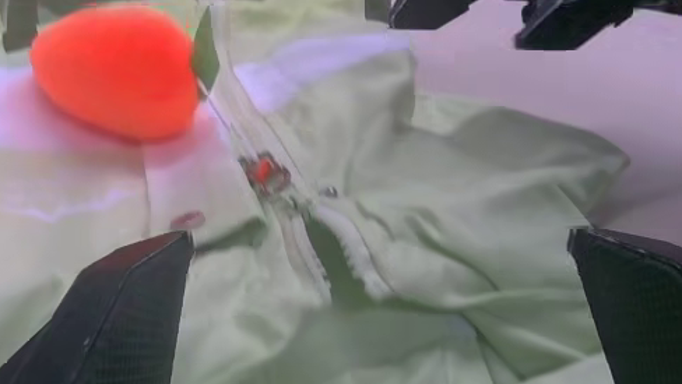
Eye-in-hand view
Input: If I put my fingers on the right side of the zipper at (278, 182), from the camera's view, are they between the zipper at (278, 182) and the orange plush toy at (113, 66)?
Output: no
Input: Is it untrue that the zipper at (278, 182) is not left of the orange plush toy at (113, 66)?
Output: no
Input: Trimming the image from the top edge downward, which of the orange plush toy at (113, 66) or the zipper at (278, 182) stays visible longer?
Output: the zipper
